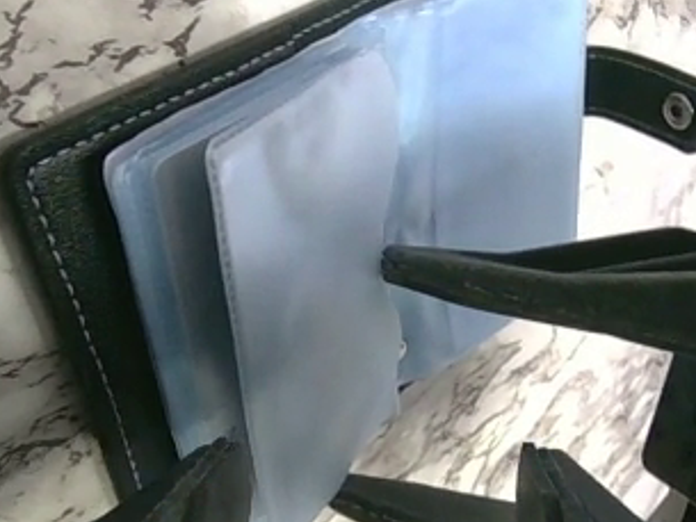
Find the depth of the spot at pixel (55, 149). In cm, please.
About 13.6 centimeters.
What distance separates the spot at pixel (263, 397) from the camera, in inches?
About 6.8 inches.
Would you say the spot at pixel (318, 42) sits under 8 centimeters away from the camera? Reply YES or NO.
NO.
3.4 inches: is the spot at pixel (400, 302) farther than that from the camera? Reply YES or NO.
YES.
